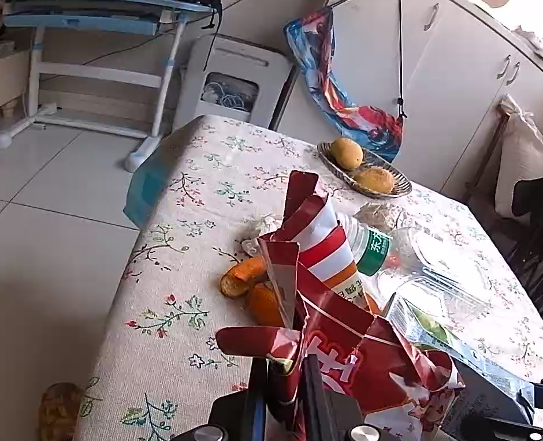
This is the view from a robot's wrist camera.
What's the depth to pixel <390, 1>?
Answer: 42.1 inches
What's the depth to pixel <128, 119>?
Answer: 57.4 inches
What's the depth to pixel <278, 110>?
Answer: 52.6 inches
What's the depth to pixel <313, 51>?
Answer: 45.3 inches
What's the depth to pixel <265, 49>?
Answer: 47.0 inches
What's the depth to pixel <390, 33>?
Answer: 44.8 inches
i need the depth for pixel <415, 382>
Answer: 4.8 inches
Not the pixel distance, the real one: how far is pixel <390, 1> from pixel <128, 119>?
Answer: 45.9 inches
